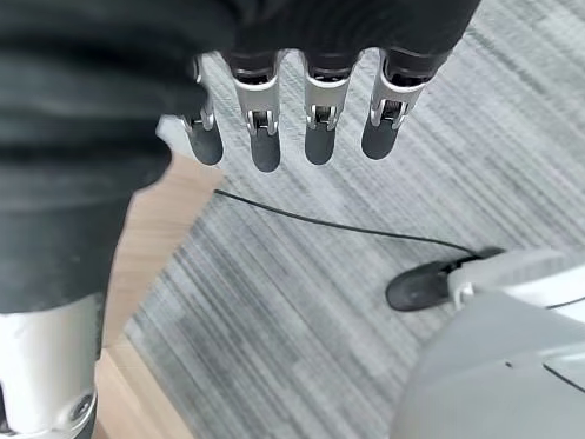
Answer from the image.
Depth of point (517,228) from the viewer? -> That's 570 mm.
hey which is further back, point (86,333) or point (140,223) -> Point (140,223), it's more distant.
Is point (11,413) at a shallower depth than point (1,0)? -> No.
